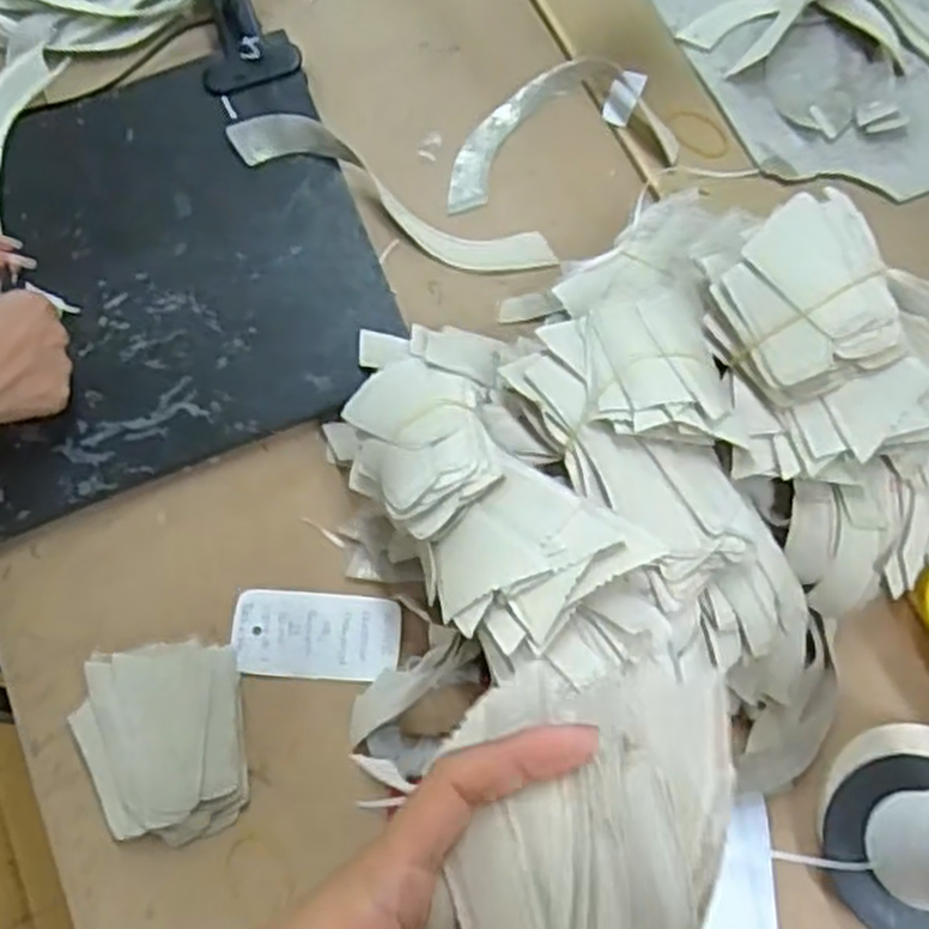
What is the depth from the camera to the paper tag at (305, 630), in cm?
57.4
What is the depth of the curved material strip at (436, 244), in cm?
65.2
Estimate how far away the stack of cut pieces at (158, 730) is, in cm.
53.8
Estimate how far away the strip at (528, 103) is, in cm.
68.3
